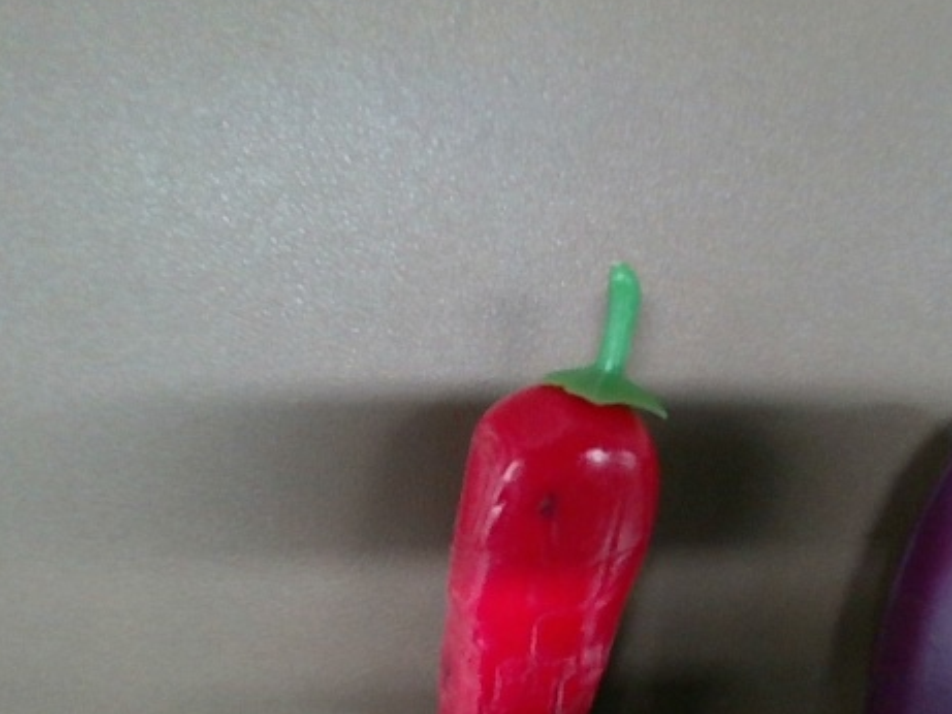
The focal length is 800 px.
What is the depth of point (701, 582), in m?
0.151
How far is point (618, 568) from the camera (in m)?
0.125
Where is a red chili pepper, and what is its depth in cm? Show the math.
Location: (540, 657)
Opposite edges: (447, 598), (616, 629)
Span in the image = sqrt((616 - 447)^2 + (629 - 598)^2) = 172 px
Actual span ≈ 2.8 cm
Depth = focal length * actual span / span in the image = 800 * 2.8 / 172 = 13.0 cm
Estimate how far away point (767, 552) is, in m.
0.151
